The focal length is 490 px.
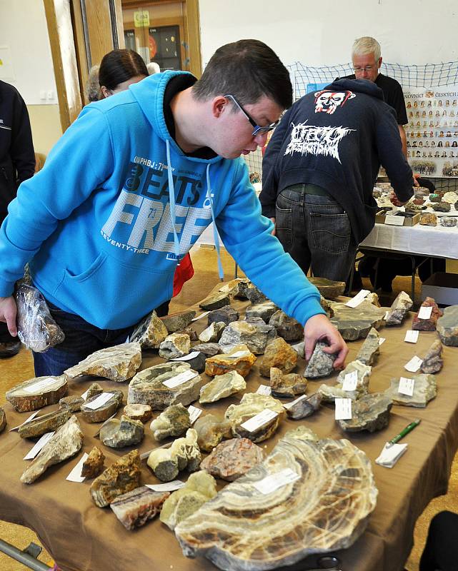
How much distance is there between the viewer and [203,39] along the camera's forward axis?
19.1 ft

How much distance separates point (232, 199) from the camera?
1.60m

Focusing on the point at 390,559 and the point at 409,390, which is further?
the point at 409,390

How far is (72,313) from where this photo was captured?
1.55 meters

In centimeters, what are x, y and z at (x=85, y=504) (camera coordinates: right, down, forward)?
(-30, 45, 102)

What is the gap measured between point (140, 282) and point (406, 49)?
178 inches

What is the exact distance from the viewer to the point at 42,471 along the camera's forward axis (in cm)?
110

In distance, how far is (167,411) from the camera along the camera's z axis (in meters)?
1.26

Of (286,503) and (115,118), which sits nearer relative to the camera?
(286,503)

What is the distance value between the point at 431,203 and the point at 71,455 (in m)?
3.17

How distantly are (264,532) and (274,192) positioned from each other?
7.74ft

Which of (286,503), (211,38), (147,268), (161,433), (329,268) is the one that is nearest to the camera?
(286,503)

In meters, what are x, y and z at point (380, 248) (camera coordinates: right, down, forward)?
(0.94, -0.23, 3.08)

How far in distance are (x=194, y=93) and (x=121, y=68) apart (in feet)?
5.20

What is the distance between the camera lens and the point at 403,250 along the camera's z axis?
9.93ft

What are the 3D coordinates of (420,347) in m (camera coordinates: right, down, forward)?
(0.64, 0.21, 1.66)

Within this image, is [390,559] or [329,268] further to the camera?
[329,268]

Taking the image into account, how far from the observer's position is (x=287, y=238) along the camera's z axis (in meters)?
2.83

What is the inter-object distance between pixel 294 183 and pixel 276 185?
12.6 inches

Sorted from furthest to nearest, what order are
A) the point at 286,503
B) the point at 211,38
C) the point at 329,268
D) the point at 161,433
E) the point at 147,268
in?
the point at 211,38, the point at 329,268, the point at 147,268, the point at 161,433, the point at 286,503

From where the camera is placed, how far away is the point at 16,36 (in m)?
5.75

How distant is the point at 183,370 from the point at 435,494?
2.43 ft

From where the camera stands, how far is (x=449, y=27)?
4605 mm
